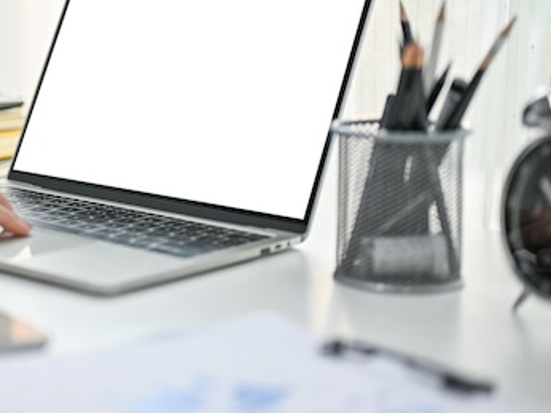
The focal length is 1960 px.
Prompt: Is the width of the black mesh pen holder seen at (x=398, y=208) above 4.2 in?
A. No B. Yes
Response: A. No

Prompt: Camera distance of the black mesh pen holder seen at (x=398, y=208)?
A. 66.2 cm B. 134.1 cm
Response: B. 134.1 cm

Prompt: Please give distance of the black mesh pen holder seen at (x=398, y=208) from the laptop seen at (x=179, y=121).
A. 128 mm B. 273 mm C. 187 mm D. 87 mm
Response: B. 273 mm

